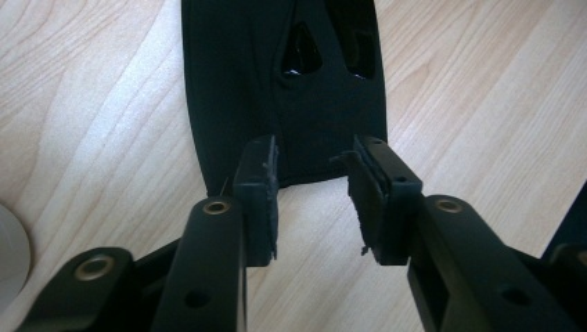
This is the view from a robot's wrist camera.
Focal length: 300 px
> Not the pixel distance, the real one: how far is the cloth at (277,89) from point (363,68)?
The real-world distance between the cloth at (277,89) and point (363,68) is approximately 1.9 inches.
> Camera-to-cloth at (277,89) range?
The cloth at (277,89) has a depth from the camera of 5.8 inches.
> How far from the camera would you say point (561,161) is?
Point (561,161) sits 7.1 inches from the camera.
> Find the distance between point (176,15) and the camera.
Point (176,15) appears at a camera distance of 6.0 inches.
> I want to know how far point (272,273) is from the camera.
Point (272,273) lies at roughly 5.9 inches from the camera.
